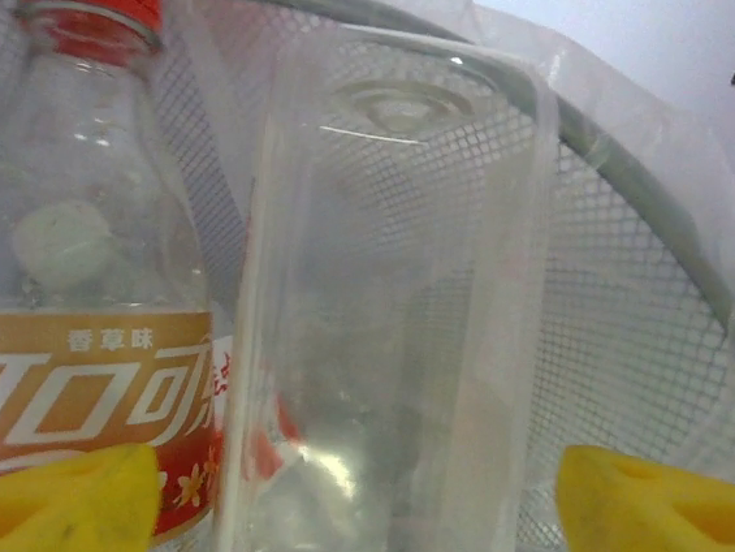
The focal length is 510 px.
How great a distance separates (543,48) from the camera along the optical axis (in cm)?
24.8

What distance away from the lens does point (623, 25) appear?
0.774 ft

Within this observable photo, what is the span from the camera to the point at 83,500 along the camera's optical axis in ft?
0.220

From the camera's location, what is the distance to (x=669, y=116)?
281 mm

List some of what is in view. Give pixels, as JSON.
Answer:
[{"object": "red-capped cola bottle", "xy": [64, 279]}, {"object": "clear square-sided bottle", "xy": [389, 292]}]

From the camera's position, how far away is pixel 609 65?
0.836ft

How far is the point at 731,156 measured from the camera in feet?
1.002

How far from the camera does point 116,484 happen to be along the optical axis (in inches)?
2.94

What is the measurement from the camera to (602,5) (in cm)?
22.8

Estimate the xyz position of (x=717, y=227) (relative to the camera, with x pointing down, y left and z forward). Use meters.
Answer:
(-0.034, -0.241, 0.357)
